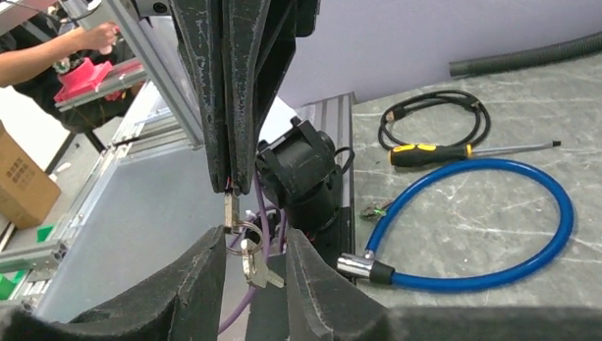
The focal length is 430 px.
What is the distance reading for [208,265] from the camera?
0.107 meters

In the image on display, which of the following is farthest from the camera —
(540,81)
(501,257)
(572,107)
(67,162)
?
(67,162)

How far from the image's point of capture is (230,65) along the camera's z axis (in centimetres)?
13.5

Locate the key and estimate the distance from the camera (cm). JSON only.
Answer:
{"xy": [233, 210], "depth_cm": 15.2}

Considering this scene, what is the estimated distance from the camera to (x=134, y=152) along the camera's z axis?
917 millimetres

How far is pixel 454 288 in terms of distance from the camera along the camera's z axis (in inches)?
16.96

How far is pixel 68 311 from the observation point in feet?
1.986

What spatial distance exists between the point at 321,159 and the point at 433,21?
354 millimetres

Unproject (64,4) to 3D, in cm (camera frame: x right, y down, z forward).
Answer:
(-46.6, -32.6, 81.0)

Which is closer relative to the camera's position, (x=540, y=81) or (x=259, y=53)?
(x=259, y=53)

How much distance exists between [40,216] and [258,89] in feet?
9.487

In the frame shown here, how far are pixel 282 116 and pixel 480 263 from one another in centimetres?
26.1

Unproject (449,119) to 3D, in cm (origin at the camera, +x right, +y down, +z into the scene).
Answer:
(21.5, -7.4, 64.0)

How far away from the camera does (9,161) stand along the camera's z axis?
7.961 ft

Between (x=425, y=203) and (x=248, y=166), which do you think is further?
(x=425, y=203)

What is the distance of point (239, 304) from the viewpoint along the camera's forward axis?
1.664 ft

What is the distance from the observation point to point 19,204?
7.953 feet

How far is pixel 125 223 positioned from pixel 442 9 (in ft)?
2.048
